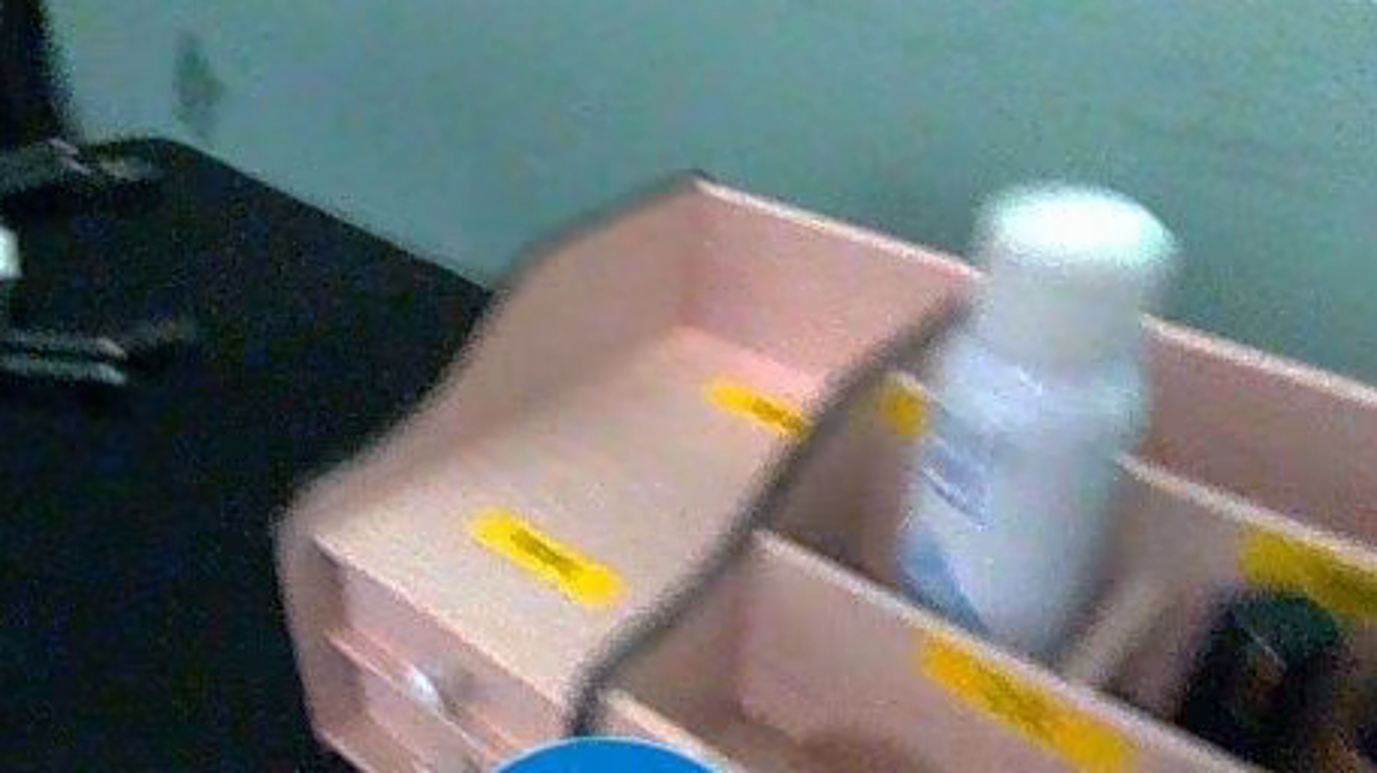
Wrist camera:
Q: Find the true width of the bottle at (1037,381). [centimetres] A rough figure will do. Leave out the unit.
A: 4
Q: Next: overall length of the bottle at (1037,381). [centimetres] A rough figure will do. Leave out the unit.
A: 10
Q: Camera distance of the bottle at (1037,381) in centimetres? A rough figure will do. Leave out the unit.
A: 24
